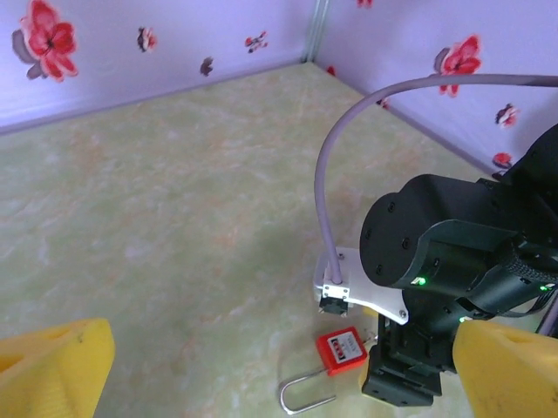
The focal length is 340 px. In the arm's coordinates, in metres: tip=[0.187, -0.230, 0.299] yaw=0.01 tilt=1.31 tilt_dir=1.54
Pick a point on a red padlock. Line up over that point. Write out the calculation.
Red padlock: at (340, 350)
Spot straight below the gripper: below the picture
Offset right in the picture ≈ 0.108 m
Offset up in the picture ≈ 0.110 m
Picture right, in the arm's axes = (cos(yaw), sin(yaw)) = (cos(0.01), sin(0.01)) = (1.000, 0.010)
Picture up, in the arm's axes = (-sin(yaw), cos(yaw)) = (-0.010, 1.000)
Move = offset right · picture right + offset up · picture up = 0.108 · (1.000, 0.010) + 0.110 · (-0.010, 1.000) = (0.107, 0.111) m
Target = tip + move = (0.187, -0.230) + (0.107, 0.111) = (0.294, -0.119) m
Length of the move = √(0.107² + 0.111²) = 0.154 m
Lined up before moving (within 0.02 m)? 0.154 ≥ 0.02, so no
